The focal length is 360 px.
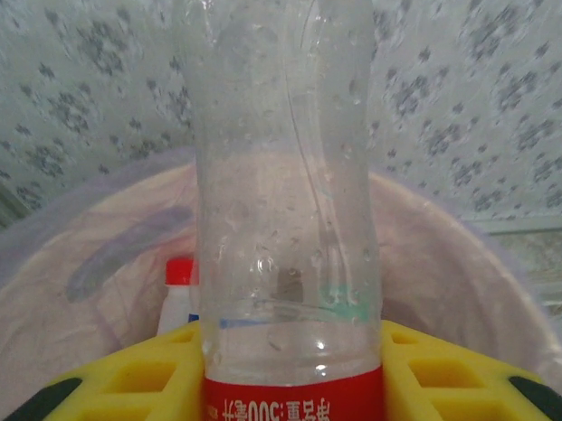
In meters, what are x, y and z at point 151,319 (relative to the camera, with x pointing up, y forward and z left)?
(-0.081, 0.265, 0.096)

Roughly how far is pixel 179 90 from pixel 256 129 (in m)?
0.288

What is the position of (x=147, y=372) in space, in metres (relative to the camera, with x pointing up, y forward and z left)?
(-0.033, 0.071, 0.027)

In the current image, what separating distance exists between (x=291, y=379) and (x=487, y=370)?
0.117 ft

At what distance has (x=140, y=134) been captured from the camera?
383 mm

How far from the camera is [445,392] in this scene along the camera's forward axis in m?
0.058

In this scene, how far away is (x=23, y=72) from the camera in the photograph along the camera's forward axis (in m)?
0.318

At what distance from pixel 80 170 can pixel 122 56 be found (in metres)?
0.169

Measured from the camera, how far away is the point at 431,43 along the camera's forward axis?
12.66 inches

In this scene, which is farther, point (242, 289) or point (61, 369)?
point (61, 369)

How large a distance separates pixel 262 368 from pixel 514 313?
6.35 inches

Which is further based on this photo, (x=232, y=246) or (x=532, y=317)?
(x=532, y=317)

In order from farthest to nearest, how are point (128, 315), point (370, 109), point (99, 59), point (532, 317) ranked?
1. point (370, 109)
2. point (99, 59)
3. point (128, 315)
4. point (532, 317)

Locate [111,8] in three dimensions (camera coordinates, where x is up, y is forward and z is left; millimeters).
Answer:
(160, 280, 134)

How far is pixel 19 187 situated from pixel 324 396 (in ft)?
1.642

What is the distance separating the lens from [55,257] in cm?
19.3

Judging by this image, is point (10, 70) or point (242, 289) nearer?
point (242, 289)

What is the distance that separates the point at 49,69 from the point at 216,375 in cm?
35.3

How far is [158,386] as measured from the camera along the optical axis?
7.0 cm

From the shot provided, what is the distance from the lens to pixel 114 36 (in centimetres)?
29.8

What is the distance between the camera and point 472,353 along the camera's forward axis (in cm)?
7.0

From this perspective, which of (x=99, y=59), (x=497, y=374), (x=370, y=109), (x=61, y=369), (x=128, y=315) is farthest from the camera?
(x=370, y=109)

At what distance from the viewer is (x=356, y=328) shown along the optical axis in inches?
2.85
